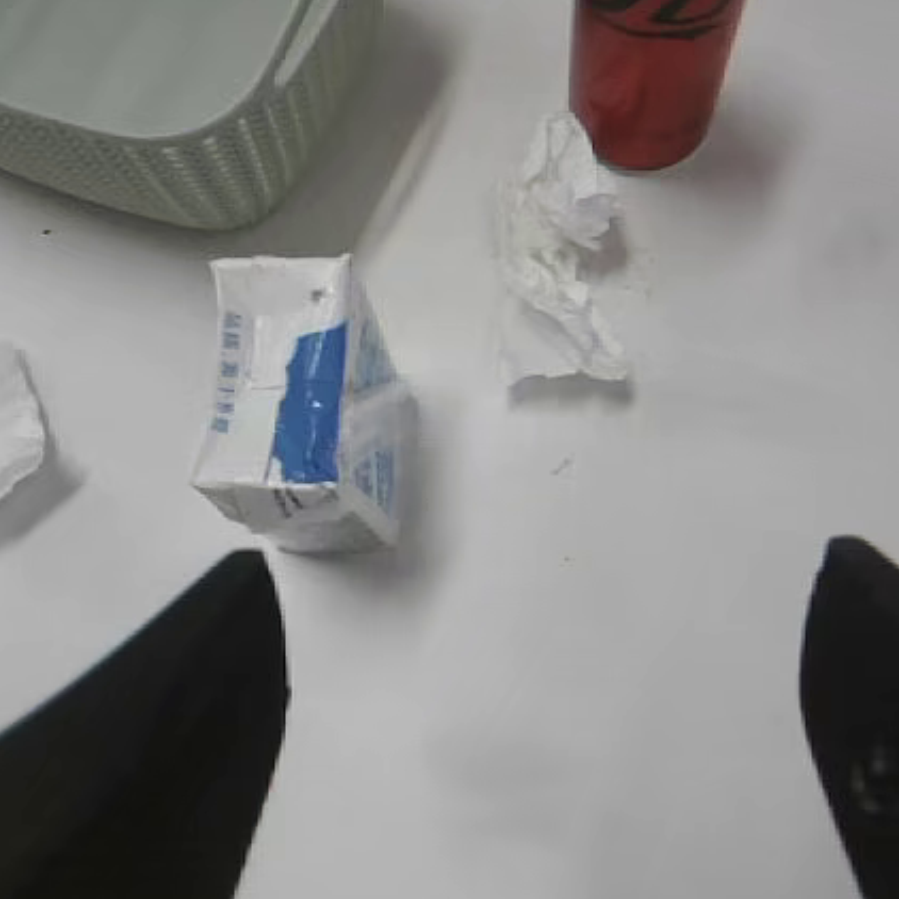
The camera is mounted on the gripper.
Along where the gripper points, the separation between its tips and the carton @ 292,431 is 0.142 m.
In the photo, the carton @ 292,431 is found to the left of the gripper.
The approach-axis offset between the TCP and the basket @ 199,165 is 0.224 m.
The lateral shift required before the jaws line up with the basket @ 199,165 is 0.103 m left.
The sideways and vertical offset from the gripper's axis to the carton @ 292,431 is 0.063 m left and 0.041 m down.
